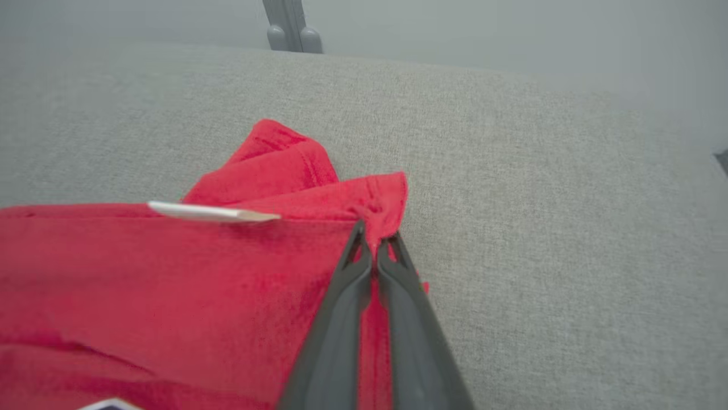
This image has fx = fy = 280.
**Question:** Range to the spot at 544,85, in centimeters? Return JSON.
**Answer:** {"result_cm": 26.6}

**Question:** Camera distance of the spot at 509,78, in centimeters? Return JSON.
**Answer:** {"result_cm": 27.1}

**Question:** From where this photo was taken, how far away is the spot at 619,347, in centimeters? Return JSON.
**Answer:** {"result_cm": 15.0}

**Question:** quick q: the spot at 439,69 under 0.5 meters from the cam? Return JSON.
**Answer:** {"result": true}

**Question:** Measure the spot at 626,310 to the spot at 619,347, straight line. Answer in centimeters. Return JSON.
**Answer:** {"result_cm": 2.3}

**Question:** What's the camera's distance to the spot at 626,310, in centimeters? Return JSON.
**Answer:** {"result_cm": 15.9}

